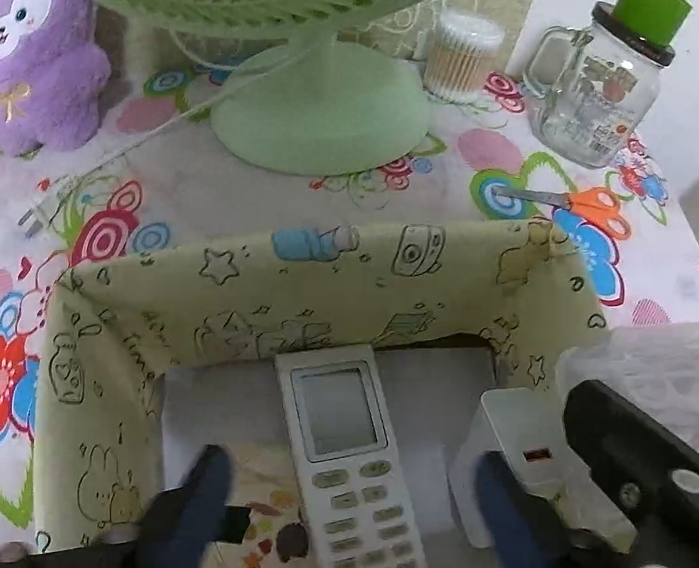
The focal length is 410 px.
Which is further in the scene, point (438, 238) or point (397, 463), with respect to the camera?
point (397, 463)

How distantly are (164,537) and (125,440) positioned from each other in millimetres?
94

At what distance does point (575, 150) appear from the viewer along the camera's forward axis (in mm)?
306

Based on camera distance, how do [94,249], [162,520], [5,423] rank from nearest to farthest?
[162,520] < [5,423] < [94,249]

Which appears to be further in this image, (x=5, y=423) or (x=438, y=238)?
(x=5, y=423)

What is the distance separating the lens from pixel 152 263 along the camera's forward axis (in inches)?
4.91

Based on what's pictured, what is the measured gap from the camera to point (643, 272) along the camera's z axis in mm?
267

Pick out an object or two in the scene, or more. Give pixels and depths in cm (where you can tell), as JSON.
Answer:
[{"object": "white charger block", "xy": [526, 460], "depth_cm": 12.9}, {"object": "round patterned dish", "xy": [272, 533], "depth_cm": 15.1}, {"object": "pale green cartoon-print storage box", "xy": [279, 272], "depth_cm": 13.5}, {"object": "white remote control", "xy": [353, 480], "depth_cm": 15.2}, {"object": "purple plush toy", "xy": [32, 45]}]

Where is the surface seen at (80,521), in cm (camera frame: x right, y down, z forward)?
(-8.8, 7.3, 9.5)

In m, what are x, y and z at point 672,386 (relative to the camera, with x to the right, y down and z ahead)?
(0.096, 0.026, 0.091)

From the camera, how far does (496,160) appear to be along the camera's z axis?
0.304 meters

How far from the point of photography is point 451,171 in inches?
11.48

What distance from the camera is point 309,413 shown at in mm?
164

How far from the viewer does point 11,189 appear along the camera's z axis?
0.266 metres

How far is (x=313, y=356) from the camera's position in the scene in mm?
178

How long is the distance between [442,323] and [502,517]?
113mm

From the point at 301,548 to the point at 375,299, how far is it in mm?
112

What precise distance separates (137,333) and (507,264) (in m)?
0.150
